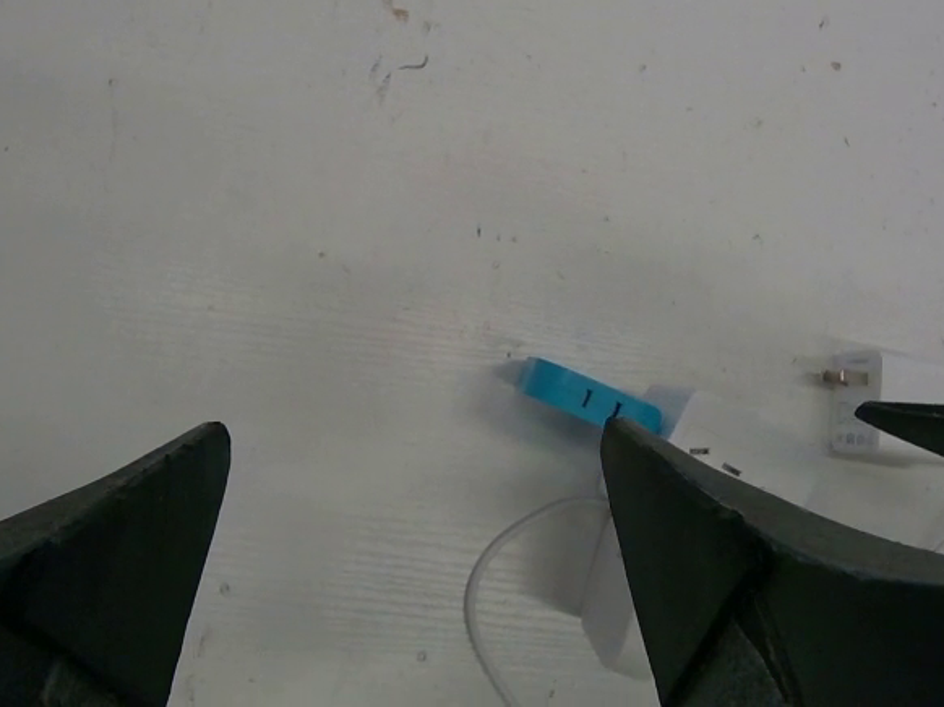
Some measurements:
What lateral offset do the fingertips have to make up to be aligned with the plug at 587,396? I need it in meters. Looks like 0.062 meters right.
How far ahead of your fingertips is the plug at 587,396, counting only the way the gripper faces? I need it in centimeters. 6.3 centimeters more.
